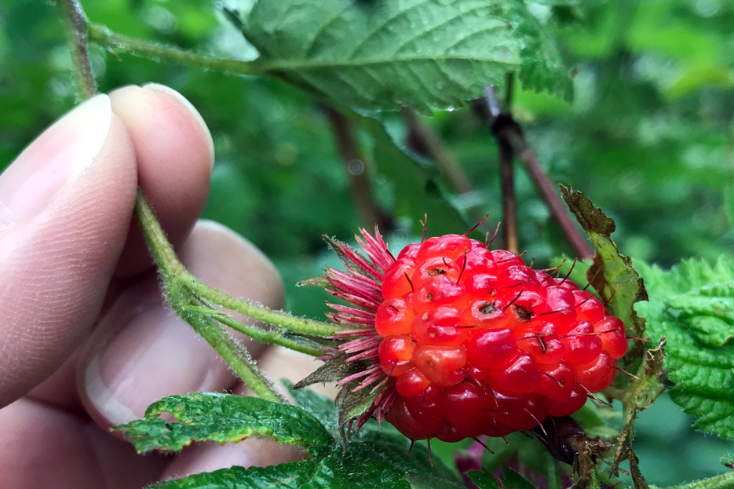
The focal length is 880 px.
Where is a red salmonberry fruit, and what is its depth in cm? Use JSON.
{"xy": [469, 338], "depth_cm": 7.6}
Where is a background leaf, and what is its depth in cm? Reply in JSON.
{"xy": [381, 40], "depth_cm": 9.6}
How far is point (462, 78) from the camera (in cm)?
9.3
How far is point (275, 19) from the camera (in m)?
0.10
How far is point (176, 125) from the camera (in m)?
0.10
